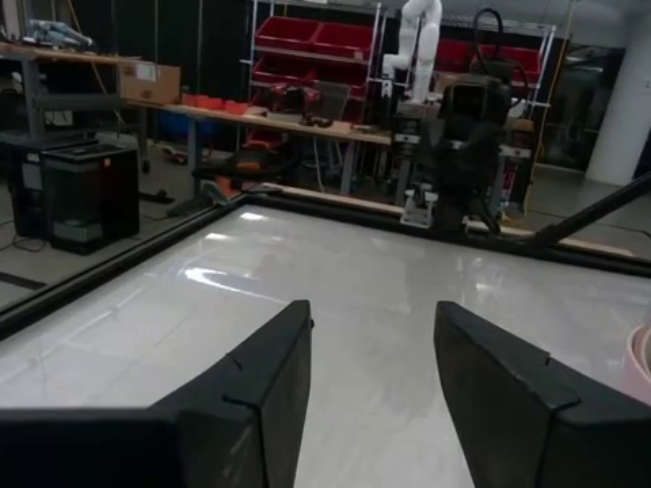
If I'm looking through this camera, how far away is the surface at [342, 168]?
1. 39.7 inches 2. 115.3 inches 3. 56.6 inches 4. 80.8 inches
2
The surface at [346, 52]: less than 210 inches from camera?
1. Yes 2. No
1
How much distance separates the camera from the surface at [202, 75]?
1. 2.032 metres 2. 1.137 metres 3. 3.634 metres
3
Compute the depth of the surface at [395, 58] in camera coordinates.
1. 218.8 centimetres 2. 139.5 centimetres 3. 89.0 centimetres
1
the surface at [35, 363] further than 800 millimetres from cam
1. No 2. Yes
1
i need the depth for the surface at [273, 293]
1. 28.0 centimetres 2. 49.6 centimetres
2
